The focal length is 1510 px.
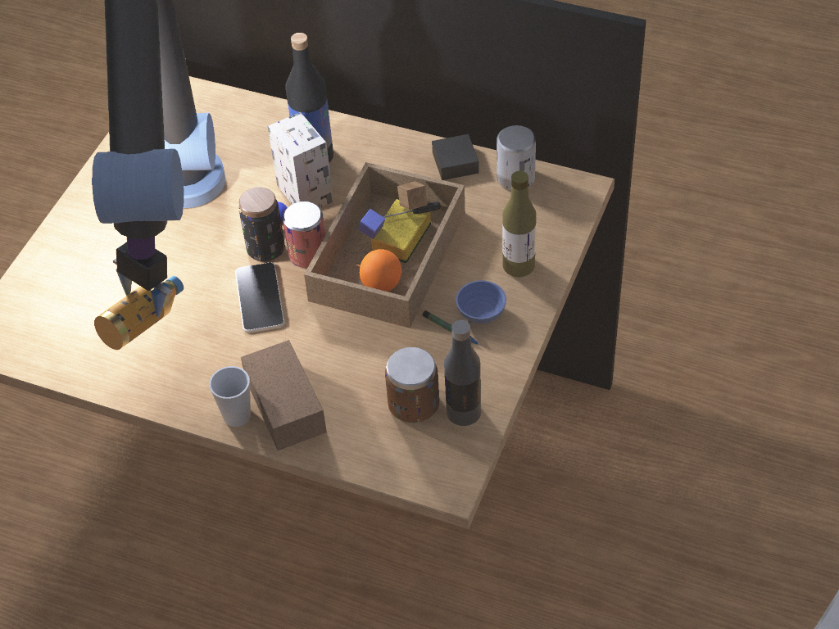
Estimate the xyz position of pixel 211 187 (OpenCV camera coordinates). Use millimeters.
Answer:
(-402, -245, 2927)

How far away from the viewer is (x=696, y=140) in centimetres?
412.0

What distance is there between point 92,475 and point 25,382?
33.82 inches

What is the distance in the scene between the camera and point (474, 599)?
3255mm

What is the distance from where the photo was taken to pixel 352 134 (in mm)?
3051

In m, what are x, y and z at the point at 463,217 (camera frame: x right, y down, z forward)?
(0.084, -0.186, 2.893)

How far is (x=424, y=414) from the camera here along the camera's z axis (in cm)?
257.2

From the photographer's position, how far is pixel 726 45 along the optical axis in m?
4.362

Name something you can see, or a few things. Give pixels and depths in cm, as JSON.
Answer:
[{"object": "box", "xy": [283, 395], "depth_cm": 256.0}, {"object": "sponge", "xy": [401, 232], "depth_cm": 281.7}]

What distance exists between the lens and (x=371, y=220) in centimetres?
278.7

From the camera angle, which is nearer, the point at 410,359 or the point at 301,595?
the point at 410,359

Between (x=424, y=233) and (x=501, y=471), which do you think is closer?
(x=424, y=233)

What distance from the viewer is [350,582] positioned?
10.810 ft

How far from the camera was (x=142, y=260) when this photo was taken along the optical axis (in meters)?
2.379

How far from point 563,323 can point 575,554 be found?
531 millimetres

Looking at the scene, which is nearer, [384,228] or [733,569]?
[384,228]

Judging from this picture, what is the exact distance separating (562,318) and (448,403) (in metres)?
0.957

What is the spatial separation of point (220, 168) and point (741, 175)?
5.399ft
